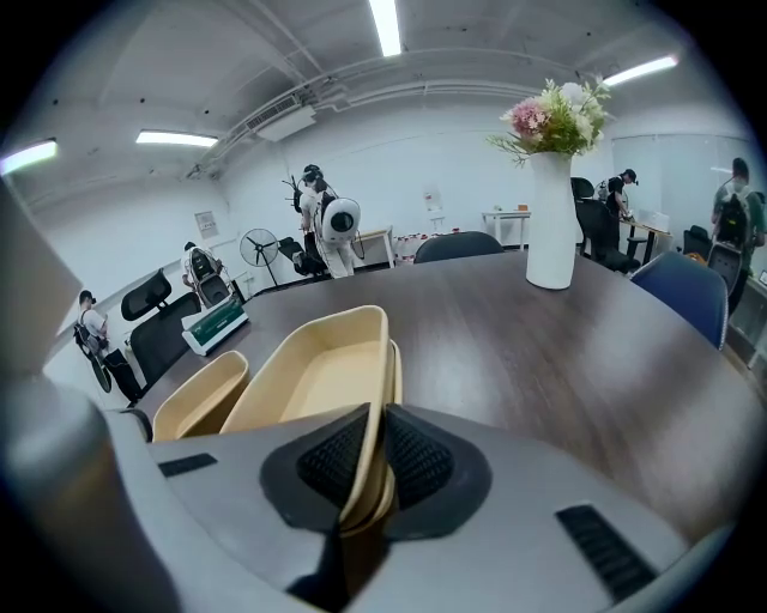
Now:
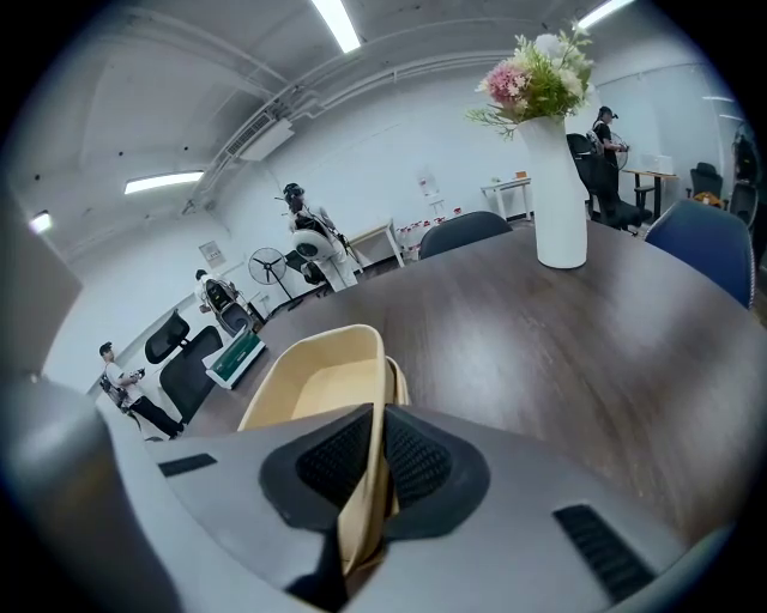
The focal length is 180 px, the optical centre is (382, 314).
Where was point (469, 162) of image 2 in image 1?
[476, 186]
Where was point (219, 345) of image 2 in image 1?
[199, 311]
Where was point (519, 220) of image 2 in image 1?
[513, 250]
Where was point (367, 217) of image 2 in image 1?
[370, 219]
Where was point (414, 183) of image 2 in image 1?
[419, 196]
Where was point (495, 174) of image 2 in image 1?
[498, 202]
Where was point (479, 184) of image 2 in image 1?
[481, 210]
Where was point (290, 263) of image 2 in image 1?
[283, 249]
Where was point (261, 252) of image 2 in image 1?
[256, 232]
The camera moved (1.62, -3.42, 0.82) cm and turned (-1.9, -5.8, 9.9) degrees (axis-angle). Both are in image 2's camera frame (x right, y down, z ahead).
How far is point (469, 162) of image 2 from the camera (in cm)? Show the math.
In image 1: (476, 186)
Lens distortion: too large to triangulate
Estimated depth ≈ 211.0 cm
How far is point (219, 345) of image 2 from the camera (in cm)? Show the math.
In image 1: (199, 311)
Lens distortion: too large to triangulate
Estimated depth ≈ 74.3 cm
